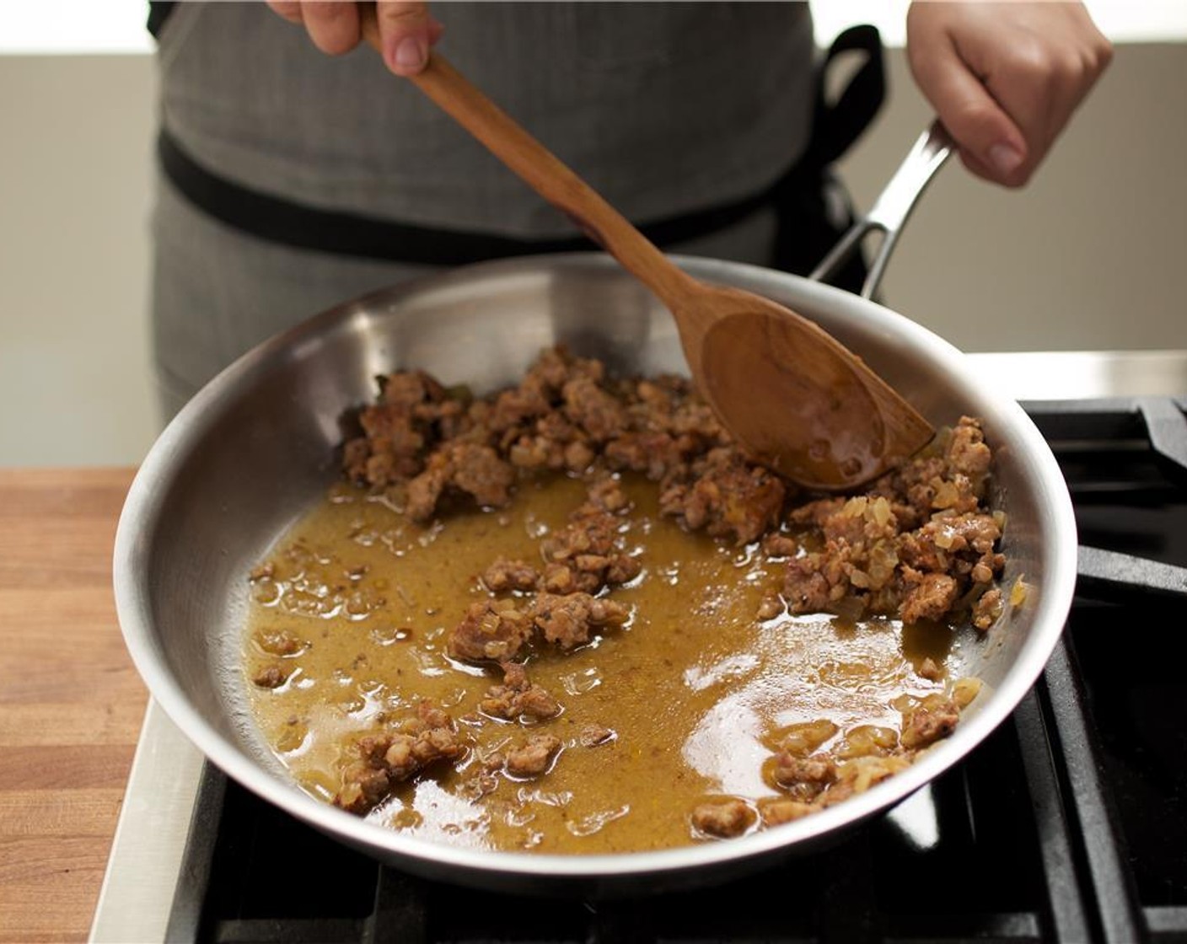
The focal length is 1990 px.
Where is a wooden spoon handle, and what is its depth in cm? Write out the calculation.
Position in the image: (543, 171)
Opposite edges: (362, 12), (683, 295)
Span in the image = √((683 − 362)² + (295 − 12)²) = 428 px
Real span ≈ 14.8 cm
Distance from the camera = focal length × real span / span in the image = 1990 × 14.8 / 428 = 68.8 cm
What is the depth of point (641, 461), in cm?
72.8
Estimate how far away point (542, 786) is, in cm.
61.0
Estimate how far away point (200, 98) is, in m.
0.786
